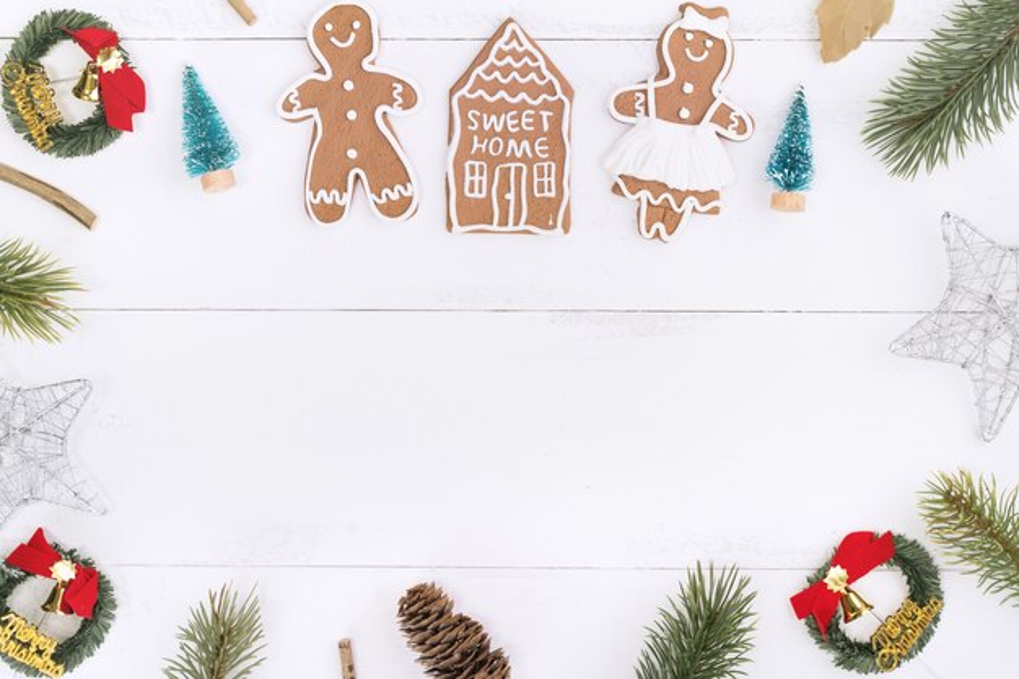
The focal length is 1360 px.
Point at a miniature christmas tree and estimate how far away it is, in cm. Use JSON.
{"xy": [205, 137], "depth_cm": 63.9}
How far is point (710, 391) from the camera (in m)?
0.661
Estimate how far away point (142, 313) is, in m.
0.658
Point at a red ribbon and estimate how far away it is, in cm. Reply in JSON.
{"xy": [855, 565], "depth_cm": 64.9}
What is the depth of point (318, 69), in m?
0.647
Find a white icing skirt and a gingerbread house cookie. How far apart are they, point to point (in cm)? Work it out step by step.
White icing skirt: pixel (673, 155), depth ≈ 64.2 cm
Gingerbread house cookie: pixel (510, 140), depth ≈ 64.6 cm
Difference across the image ≈ 7.7 cm
Depth difference = 64.6 − 64.2 = 0.4 cm
Total distance = √(difference across the image² + depth difference²) = √(7.7² + 0.4²) = 7.7 cm
